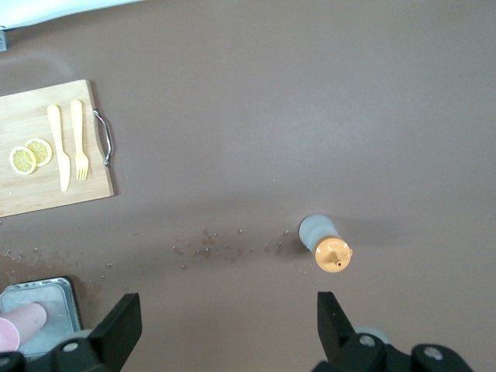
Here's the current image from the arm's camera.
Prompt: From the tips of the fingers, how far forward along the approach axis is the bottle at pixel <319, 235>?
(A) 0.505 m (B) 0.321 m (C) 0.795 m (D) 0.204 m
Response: (B) 0.321 m

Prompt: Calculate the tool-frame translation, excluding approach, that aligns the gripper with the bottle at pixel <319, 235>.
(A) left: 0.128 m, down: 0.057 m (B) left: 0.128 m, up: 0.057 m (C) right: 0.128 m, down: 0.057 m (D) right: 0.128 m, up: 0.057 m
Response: (C) right: 0.128 m, down: 0.057 m

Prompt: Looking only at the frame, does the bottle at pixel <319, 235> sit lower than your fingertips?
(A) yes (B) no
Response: (B) no

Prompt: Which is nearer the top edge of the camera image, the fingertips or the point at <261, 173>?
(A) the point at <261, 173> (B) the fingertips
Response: (A) the point at <261, 173>

